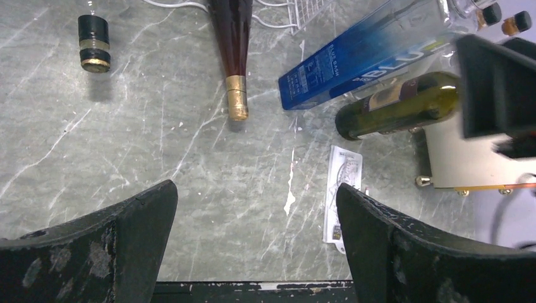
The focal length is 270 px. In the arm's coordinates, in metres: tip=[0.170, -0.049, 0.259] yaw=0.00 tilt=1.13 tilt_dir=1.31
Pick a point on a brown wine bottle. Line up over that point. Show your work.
Brown wine bottle: pixel (231, 12)
Going straight down, the gripper lands at: (170, 194)
Offset right in the image ≈ 0.053 m
Offset up in the image ≈ 0.254 m
Image right, in the arm's axes = (cos(yaw), sin(yaw)) = (cos(0.00), sin(0.00)) = (1.000, 0.000)
Image up, in the arm's axes = (-sin(yaw), cos(yaw)) = (0.000, 1.000)
Move = offset right · image right + offset up · image up = 0.053 · (1.000, 0.000) + 0.254 · (0.000, 1.000) = (0.053, 0.254) m
Target = tip + move = (0.170, -0.049) + (0.053, 0.254) = (0.223, 0.205) m
Length of the move = √(0.053² + 0.254²) = 0.259 m
Lined up already (within 0.02 m)? 0.259 ≥ 0.02, so no
